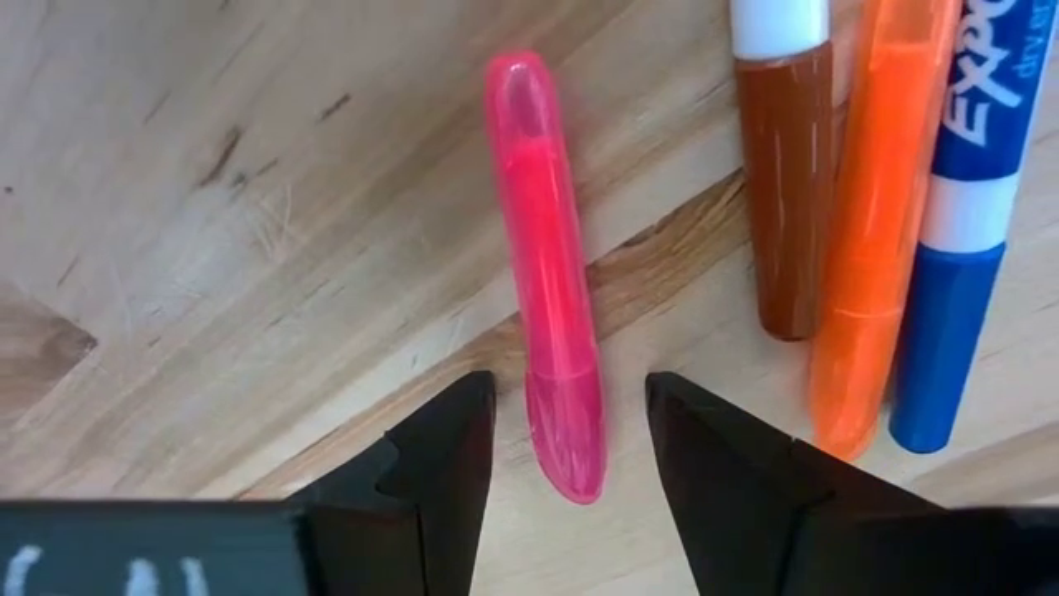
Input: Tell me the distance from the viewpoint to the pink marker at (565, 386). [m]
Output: It's about 0.093 meters away.
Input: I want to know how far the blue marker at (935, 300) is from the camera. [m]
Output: It's roughly 0.083 meters from the lens.
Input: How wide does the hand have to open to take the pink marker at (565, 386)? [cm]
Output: Probably around 1.0 centimeters.
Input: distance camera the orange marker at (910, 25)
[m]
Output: 0.066 meters from the camera.
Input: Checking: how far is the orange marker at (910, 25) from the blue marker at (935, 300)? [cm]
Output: My estimate is 4.1 centimeters.
